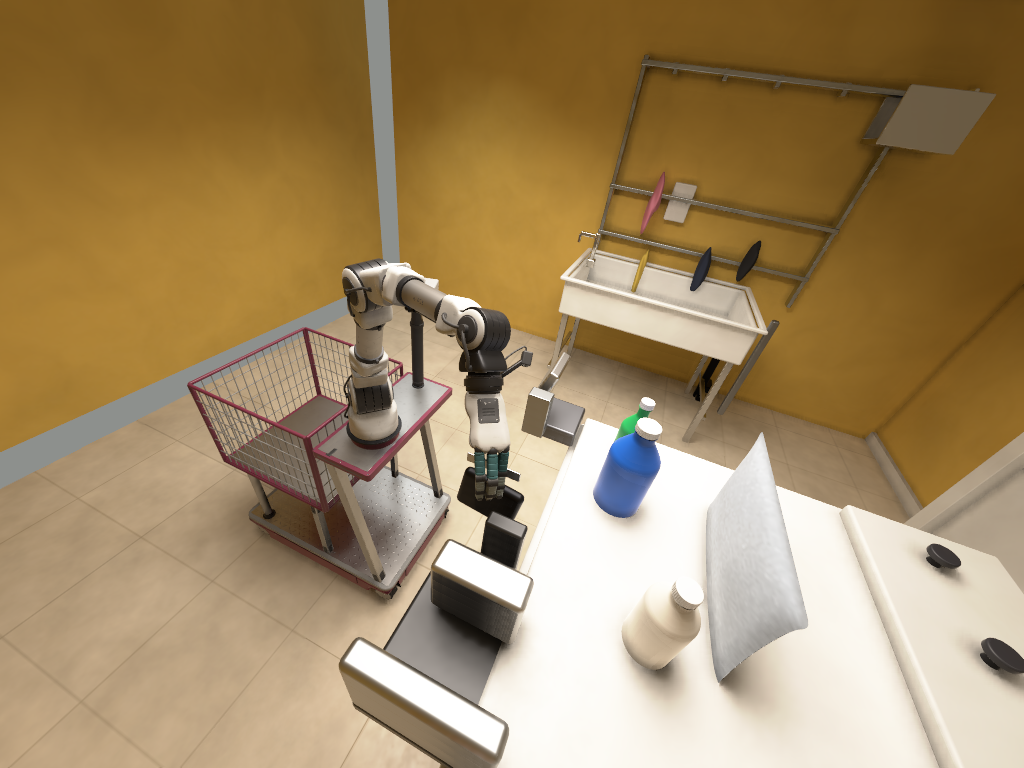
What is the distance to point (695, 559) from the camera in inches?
30.87

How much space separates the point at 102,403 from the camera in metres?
2.295

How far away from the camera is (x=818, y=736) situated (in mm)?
571

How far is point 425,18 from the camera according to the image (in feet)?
9.037

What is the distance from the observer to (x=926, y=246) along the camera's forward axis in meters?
2.363

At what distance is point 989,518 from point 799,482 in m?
0.815

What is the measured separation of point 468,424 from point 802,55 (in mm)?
2998

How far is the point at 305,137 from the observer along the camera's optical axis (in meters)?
2.939

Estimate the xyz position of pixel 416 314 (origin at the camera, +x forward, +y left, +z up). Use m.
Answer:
(1.297, 0.334, 0.243)

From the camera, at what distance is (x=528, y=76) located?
2.697 m

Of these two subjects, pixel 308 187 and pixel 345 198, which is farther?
pixel 345 198

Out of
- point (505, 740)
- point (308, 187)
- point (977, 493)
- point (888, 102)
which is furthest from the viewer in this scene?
point (308, 187)

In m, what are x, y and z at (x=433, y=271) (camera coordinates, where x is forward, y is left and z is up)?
(3.855, 0.817, 1.171)

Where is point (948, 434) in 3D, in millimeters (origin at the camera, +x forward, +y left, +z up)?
(2422, -2854, -330)

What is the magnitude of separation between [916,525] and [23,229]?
16.504ft

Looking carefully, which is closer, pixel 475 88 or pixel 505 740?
pixel 505 740

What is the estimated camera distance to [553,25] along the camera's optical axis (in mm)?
2501

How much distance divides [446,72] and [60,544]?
368.7 cm

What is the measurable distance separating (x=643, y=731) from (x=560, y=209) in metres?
3.210

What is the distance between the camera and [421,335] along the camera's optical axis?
4.454 ft

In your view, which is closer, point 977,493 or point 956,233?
point 977,493

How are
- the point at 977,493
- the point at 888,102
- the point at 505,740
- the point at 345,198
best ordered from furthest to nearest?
the point at 345,198 > the point at 888,102 > the point at 977,493 > the point at 505,740

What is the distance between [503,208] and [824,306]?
2620 millimetres
